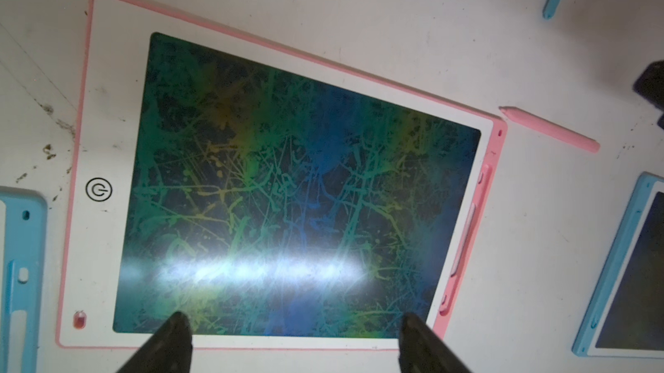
Q1. With respect to the gripper, is the pink stylus @ <524, 118> located on the left or on the right?
A1. Right

Q2. How far does the TCP still need to travel forward to reach the level of the pink stylus @ <524, 118>, in inches?
A2. Around 6.2 in

